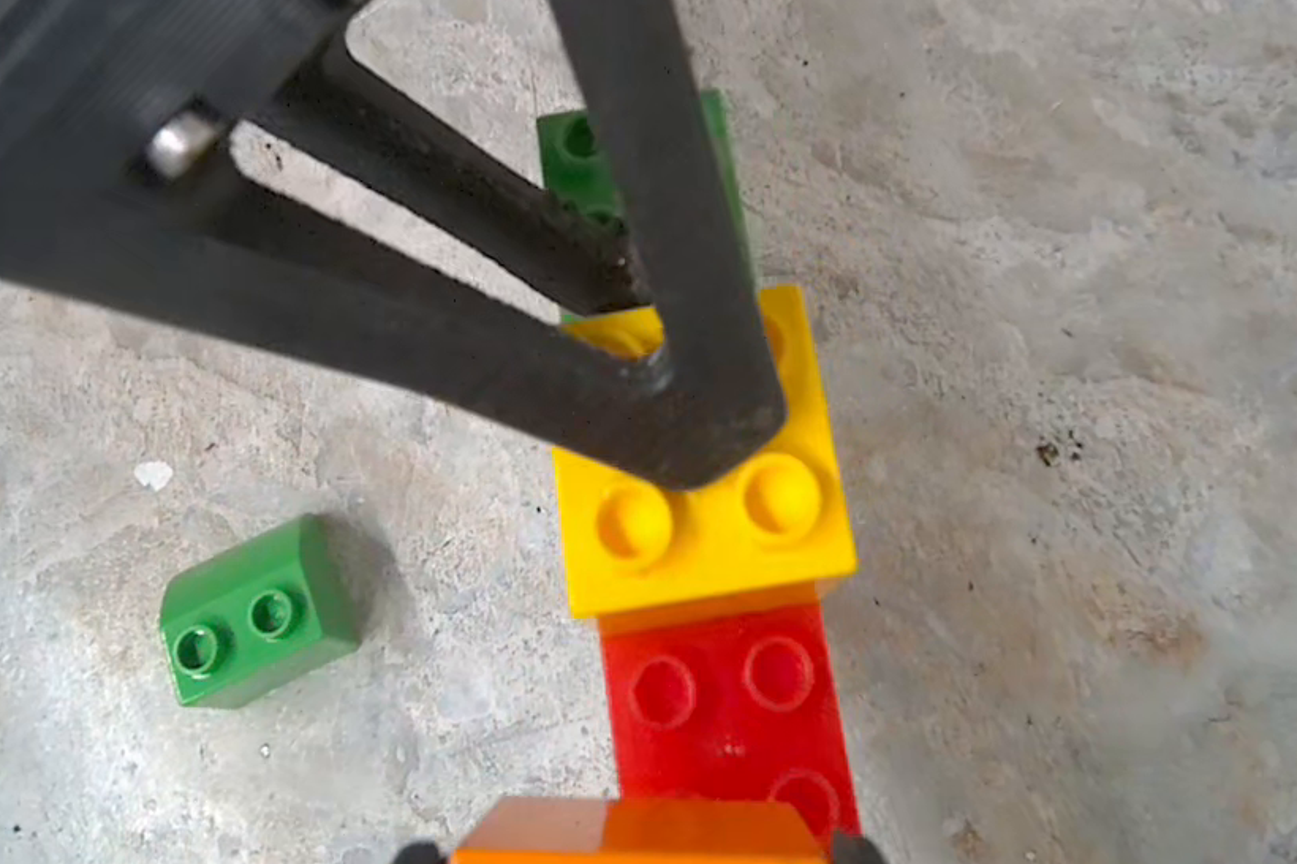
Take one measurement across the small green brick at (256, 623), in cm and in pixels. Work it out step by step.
Real span ~ 2.9 cm
Opposite edges: (224, 551), (282, 683)
Span in pixels = sqrt((282 - 224)**2 + (683 - 551)**2) = 144 px
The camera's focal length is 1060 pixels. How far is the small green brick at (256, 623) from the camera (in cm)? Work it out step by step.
Distance from the camera = focal length * real span / span in pixels = 1060 * 2.9 / 144 = 21.3 cm
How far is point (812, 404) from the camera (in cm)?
12.4
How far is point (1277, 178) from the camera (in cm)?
27.9
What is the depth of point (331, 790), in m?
0.238
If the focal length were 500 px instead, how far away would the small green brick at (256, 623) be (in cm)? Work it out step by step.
Distance from the camera = focal length * real span / span in pixels = 500 * 2.9 / 144 = 10.1 cm
